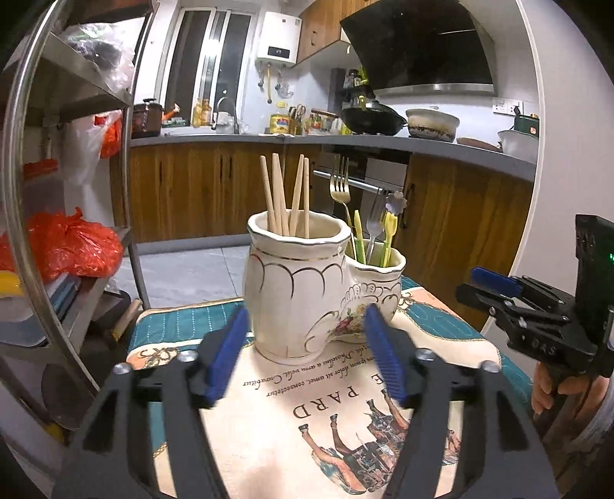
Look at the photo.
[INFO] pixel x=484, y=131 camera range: 0.77 meters
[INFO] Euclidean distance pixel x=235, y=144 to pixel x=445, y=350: 1.52 meters
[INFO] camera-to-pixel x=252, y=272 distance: 0.18 meters
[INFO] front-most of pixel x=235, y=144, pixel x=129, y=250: pixel x=129, y=250
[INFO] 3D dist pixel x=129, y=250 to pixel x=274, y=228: 0.71 meters
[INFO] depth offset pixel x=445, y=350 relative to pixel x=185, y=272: -1.04 meters
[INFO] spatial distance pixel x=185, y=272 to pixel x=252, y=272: 1.28 meters
